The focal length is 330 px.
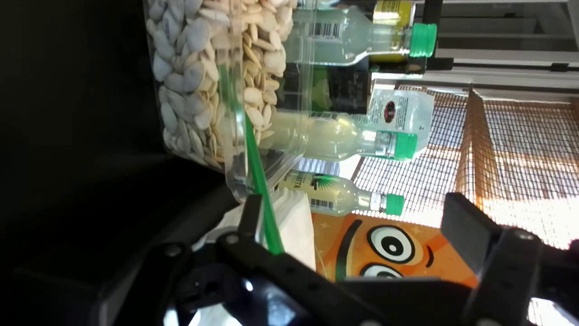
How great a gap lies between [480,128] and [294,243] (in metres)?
2.14

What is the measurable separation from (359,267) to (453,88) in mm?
2278

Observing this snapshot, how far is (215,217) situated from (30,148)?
0.12 meters

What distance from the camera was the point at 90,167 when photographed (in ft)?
0.54

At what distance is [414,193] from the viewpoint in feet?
5.66

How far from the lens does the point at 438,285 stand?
0.310 ft

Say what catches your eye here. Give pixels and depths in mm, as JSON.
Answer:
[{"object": "slender green plastic spoon", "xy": [261, 179], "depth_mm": 189}]

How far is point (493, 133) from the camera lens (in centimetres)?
203.5

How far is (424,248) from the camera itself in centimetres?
49.7

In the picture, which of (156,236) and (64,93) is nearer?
(64,93)

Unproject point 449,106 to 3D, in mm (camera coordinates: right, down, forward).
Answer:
(1067, -402, 2251)

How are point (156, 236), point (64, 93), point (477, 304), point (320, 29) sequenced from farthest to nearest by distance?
1. point (320, 29)
2. point (156, 236)
3. point (64, 93)
4. point (477, 304)

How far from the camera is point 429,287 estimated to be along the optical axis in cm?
9.3

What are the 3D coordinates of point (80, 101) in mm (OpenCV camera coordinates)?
(-98, -30, 154)

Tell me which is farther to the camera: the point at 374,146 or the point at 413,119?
the point at 413,119

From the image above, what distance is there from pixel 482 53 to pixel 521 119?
1.838ft

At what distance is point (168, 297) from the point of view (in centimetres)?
8.7

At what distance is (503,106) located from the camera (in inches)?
87.49
